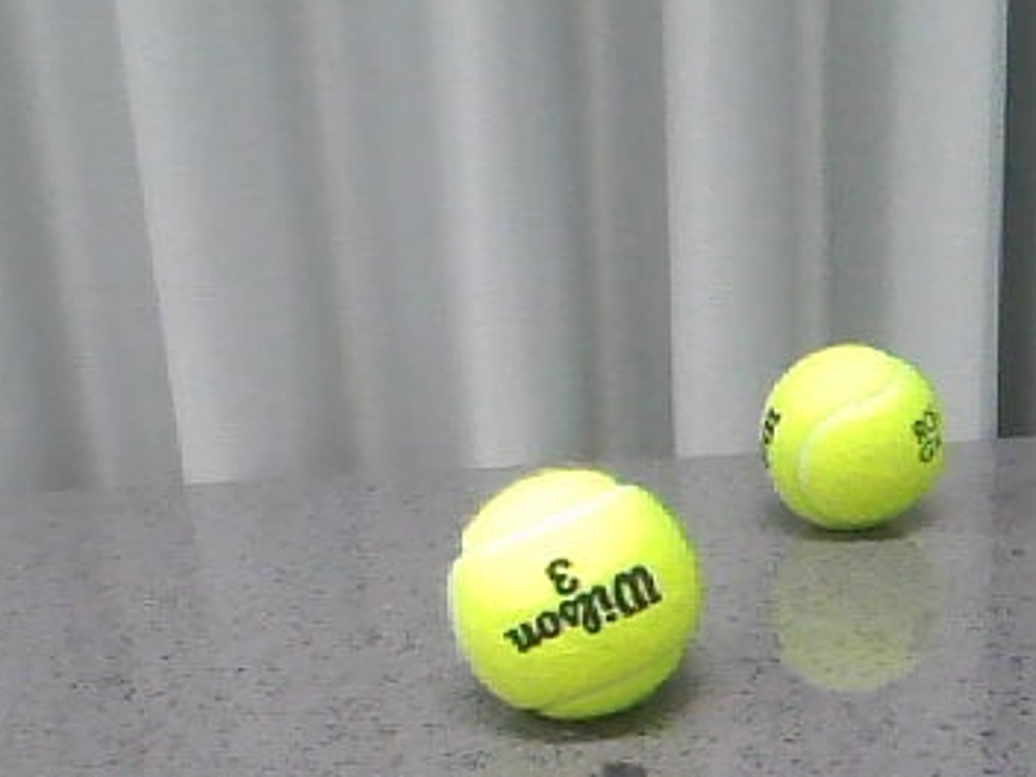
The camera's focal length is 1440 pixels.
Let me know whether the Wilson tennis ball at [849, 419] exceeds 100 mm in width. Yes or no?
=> No
